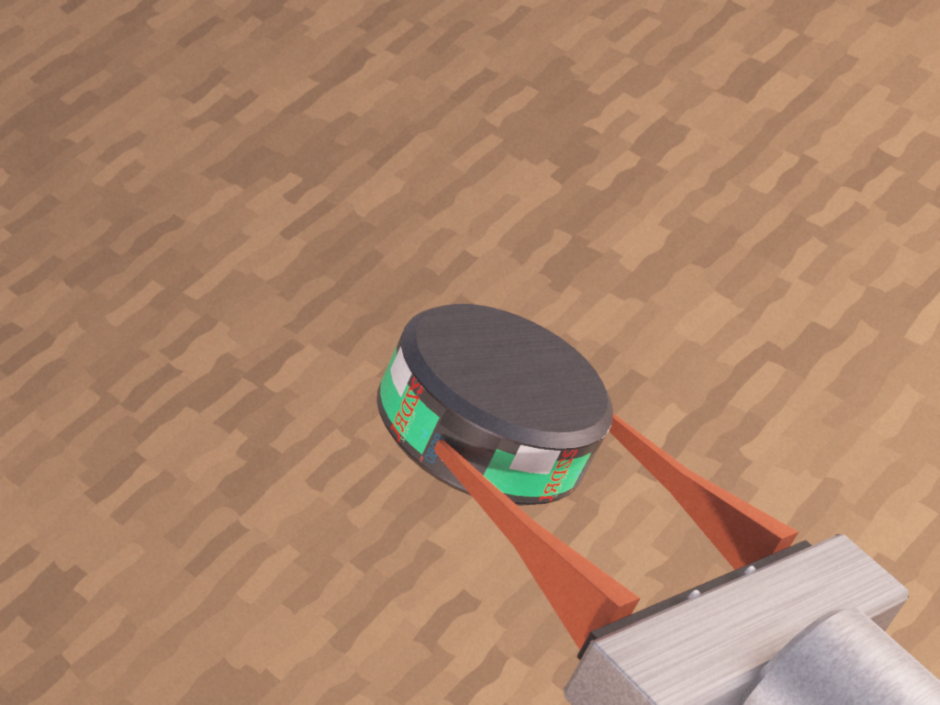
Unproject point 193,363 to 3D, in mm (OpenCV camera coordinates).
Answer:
(-377, 14, 2340)

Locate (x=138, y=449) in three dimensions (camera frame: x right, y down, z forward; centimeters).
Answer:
(-43.5, 12.7, 225.1)

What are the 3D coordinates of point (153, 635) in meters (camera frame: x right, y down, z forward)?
(-0.379, 0.339, 2.059)

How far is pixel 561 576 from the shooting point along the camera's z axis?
56.8 centimetres

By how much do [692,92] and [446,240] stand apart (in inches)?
18.12

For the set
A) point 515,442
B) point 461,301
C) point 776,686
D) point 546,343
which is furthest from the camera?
point 461,301

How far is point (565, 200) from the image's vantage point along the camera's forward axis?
2465mm

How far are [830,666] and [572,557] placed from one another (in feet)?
0.29

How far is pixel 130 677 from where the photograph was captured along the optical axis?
2.02m

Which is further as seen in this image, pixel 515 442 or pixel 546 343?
pixel 546 343

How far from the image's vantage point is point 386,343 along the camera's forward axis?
232.3cm

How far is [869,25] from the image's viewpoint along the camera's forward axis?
8.665 ft

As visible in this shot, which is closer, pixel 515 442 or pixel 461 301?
pixel 515 442

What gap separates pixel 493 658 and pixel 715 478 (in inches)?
14.33

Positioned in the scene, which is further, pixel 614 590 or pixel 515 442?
pixel 515 442

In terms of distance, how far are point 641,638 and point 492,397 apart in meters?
0.11

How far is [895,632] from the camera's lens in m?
1.95

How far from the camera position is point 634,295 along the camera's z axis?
2.33m

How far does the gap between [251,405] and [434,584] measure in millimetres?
389

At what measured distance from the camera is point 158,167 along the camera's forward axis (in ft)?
8.56

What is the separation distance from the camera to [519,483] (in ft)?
2.02

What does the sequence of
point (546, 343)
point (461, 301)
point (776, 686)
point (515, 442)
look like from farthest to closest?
point (461, 301) → point (546, 343) → point (515, 442) → point (776, 686)

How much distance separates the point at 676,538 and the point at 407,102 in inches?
35.69
